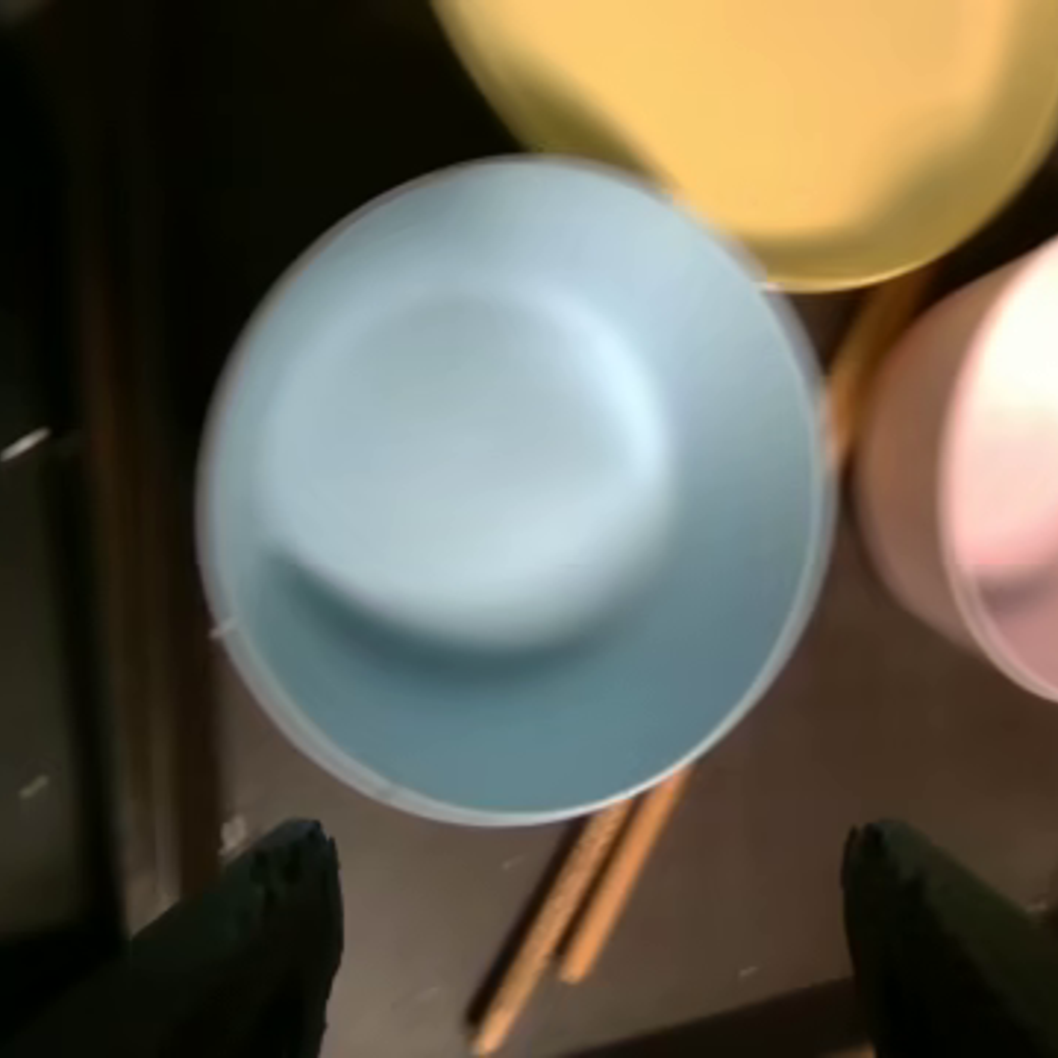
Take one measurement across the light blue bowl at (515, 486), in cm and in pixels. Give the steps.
Real span ≈ 12.0 cm
Opposite edges: (323, 762), (704, 229)
Span in the image = √((704 - 323)² + (762 - 229)²) = 655 px
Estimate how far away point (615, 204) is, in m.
0.178
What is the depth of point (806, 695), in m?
0.261
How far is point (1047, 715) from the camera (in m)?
0.301
